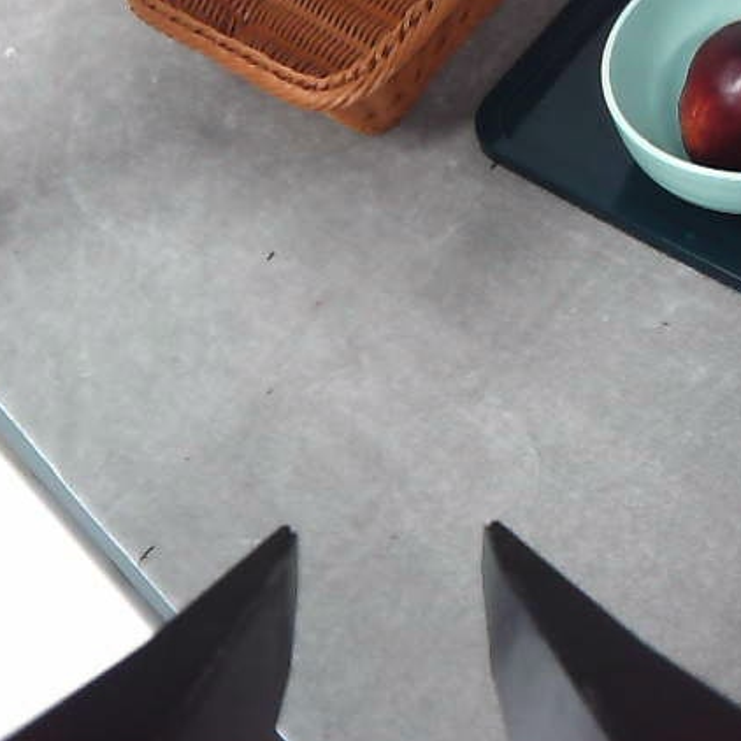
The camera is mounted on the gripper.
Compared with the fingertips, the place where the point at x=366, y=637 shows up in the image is lower.
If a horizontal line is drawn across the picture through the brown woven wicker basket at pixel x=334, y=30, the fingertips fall below it.
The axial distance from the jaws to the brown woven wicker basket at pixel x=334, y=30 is 38.0 cm.
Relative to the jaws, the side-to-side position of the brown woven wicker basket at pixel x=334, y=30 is 2.9 cm left.
